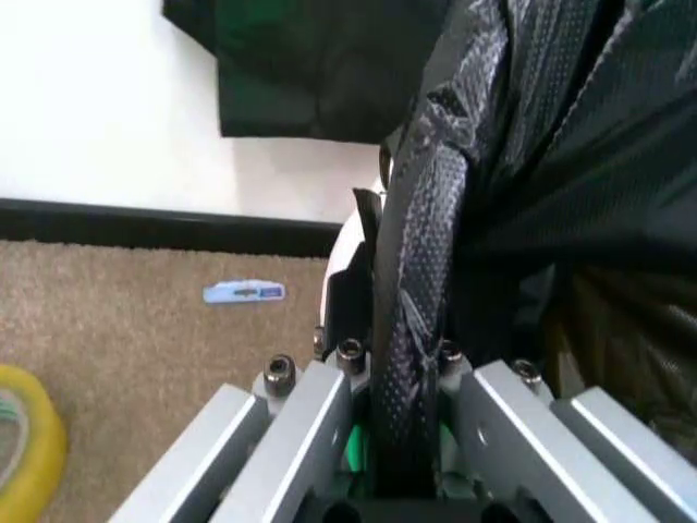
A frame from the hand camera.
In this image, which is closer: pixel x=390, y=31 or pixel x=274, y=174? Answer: Pixel x=390, y=31.
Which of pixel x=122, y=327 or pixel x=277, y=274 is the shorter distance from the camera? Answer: Pixel x=122, y=327.
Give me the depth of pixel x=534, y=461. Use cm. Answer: Approx. 6.5 centimetres.
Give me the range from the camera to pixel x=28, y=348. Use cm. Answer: Approx. 37.9 centimetres.
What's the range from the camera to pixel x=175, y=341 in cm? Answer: Approx. 42.7 centimetres.
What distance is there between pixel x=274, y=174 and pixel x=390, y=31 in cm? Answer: Approx. 22.3 centimetres.
